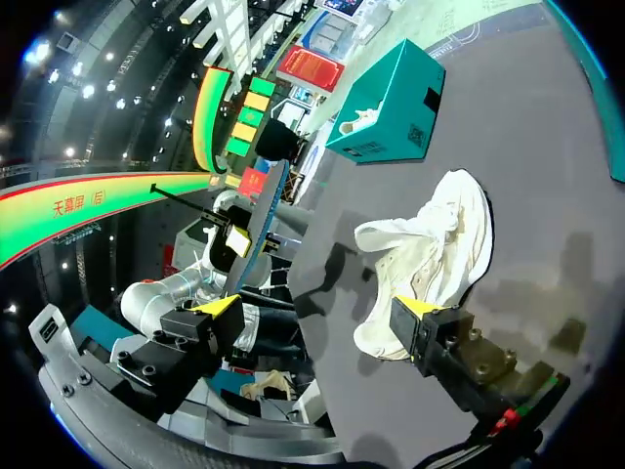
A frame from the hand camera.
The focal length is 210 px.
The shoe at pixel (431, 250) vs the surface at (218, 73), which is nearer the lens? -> The shoe at pixel (431, 250), it seems.
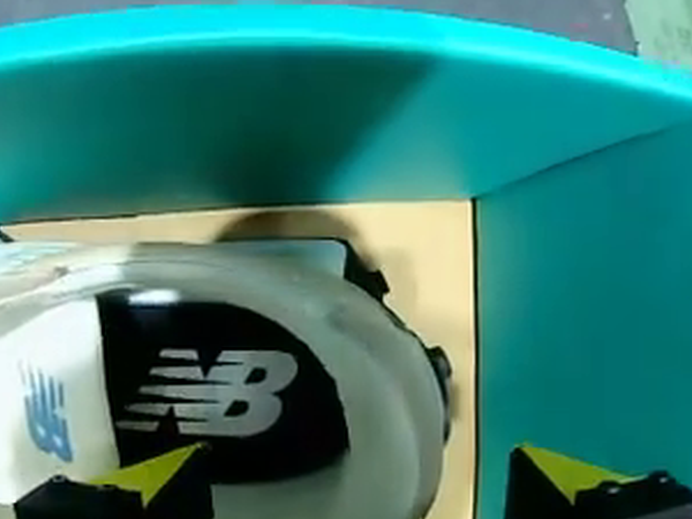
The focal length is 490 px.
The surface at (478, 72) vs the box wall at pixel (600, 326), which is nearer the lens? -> The surface at (478, 72), it seems.
